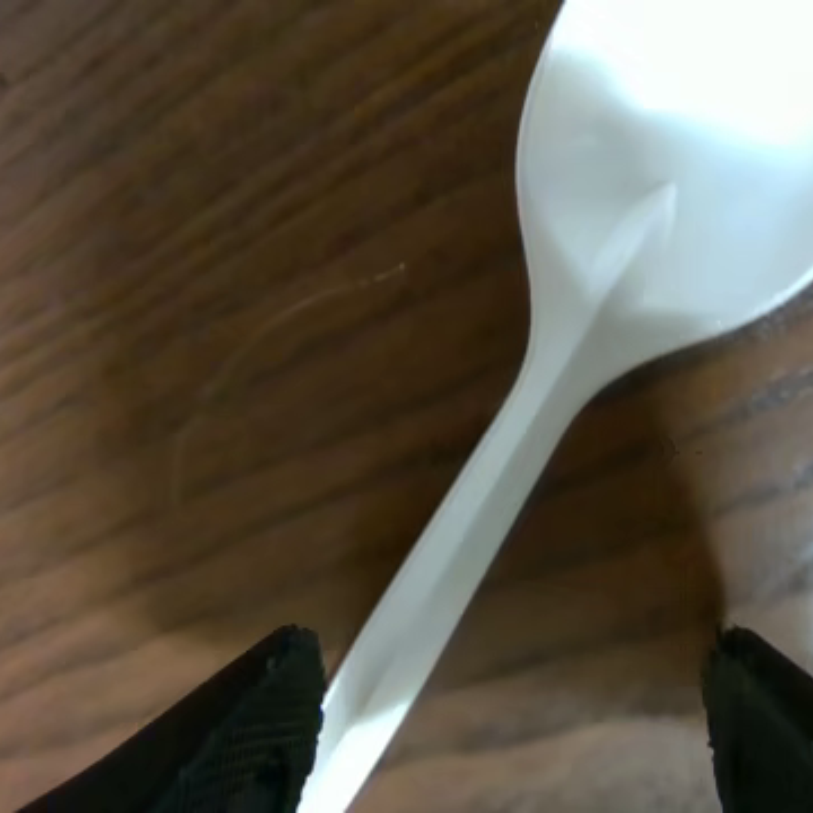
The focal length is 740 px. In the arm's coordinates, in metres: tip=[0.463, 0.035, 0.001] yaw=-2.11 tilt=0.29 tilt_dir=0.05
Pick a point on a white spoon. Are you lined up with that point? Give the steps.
White spoon: pixel (732, 116)
Spot straight below the gripper: (506, 635)
Gap right in the image ≈ 0.025 m
Gap up in the image ≈ 0.067 m
Image right, in the arm's axes = (cos(yaw), sin(yaw)) = (cos(-2.11), sin(-2.11)) = (-0.513, -0.858)
Image up, in the arm's axes = (-sin(yaw), cos(yaw)) = (0.858, -0.513)
Move = gap right × image right + gap up × image up = 0.025 × (-0.513, -0.858) + 0.067 × (0.858, -0.513) = (0.045, -0.056) m
Goal = tip + move = (0.463, 0.035) + (0.045, -0.056) = (0.508, -0.021) m
Length of the move = √(0.045² + (-0.056)²) = 0.072 m
Lined up (within 0.02 m)? 0.072 ≥ 0.02, so no
